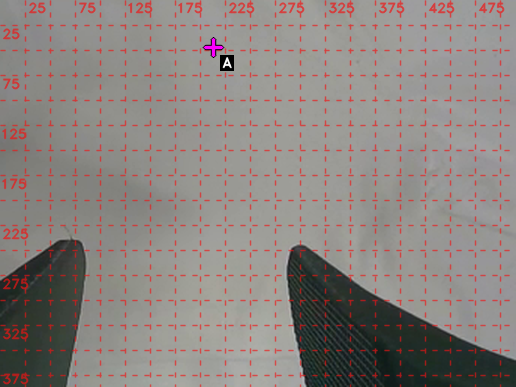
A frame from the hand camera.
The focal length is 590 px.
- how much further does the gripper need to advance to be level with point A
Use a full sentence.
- Counting only the direction the gripper points, point A is ahead of the jaw tips by 9 cm.
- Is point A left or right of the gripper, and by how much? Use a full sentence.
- Compared with the fingertips, point A sits off to the side by 1 cm right.
